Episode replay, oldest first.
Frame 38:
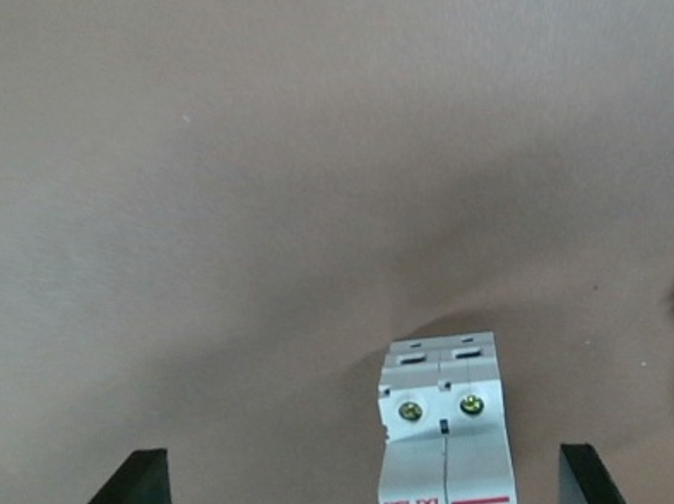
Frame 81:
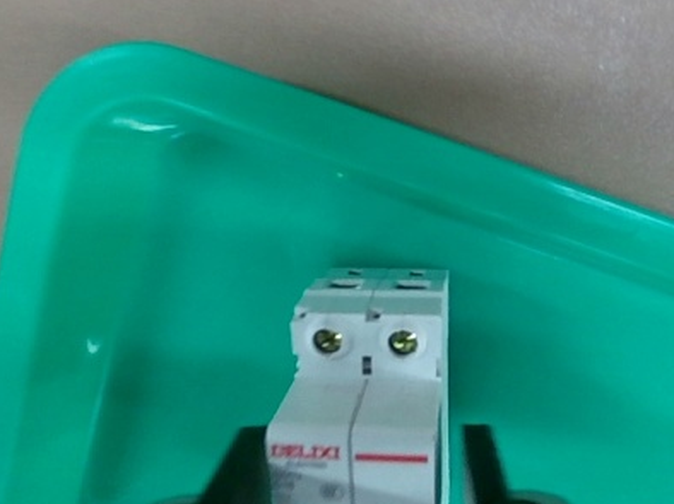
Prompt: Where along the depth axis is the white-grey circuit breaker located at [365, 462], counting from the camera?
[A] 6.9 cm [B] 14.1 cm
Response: B

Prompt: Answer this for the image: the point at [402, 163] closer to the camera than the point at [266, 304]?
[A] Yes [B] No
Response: A

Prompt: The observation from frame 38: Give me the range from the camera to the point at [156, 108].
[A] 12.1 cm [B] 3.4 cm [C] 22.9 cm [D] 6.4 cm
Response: C

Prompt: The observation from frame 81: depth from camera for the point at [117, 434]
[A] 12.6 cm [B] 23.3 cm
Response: B

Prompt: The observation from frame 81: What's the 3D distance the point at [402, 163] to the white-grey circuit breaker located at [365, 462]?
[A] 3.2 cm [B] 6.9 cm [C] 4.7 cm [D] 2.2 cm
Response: B

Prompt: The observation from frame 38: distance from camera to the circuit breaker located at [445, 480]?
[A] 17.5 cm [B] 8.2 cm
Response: A

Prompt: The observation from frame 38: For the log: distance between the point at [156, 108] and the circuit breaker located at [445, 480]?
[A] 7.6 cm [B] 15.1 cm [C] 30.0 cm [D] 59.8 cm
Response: B

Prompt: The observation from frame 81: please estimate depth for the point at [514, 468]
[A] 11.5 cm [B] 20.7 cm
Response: B

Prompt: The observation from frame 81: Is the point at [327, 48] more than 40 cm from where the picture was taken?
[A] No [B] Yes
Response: A

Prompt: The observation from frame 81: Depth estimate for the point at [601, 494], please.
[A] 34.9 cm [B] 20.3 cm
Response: B

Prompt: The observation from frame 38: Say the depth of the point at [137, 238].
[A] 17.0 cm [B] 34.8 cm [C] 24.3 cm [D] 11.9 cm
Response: C

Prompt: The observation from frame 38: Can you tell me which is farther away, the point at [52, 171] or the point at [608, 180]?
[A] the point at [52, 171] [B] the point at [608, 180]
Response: A

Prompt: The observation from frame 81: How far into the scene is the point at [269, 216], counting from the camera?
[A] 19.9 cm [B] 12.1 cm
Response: A

